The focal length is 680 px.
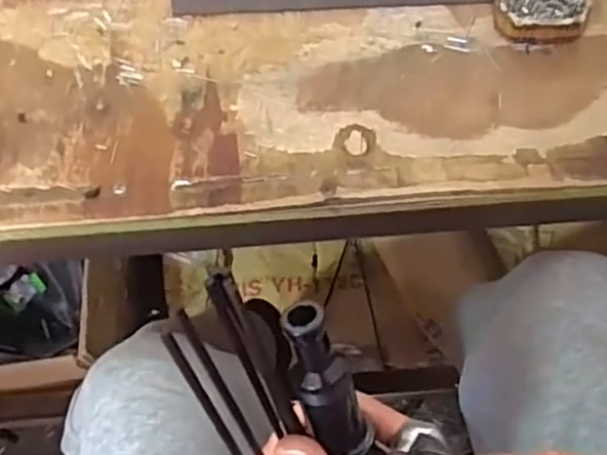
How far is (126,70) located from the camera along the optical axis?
1.545 ft

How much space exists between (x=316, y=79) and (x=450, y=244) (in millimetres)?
559

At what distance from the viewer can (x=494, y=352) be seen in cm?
45.8

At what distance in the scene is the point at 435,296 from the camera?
99.4 centimetres

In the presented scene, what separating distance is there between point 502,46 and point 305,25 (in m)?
0.13

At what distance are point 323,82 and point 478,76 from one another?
10.1 centimetres

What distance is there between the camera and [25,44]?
19.27 inches

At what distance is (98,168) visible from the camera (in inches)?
17.36

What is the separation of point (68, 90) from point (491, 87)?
0.28m

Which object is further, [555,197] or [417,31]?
[417,31]

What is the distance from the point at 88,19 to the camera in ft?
1.62

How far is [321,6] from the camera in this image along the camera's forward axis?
0.48 m

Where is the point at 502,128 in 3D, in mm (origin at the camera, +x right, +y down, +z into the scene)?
(124, -62, 418)

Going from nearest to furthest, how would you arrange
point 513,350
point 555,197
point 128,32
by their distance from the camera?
point 555,197, point 513,350, point 128,32

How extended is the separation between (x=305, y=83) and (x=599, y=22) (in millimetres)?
200

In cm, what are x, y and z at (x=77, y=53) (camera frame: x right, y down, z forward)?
(-14.9, -11.5, 48.1)

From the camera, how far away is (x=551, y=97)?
0.42 metres

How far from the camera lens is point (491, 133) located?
41.7 centimetres

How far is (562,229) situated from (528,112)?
23.63 inches

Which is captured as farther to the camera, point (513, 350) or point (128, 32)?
point (128, 32)

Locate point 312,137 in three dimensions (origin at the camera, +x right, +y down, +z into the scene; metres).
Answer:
(0.006, -0.056, 0.432)

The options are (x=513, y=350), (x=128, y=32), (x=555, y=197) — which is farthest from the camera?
(x=128, y=32)
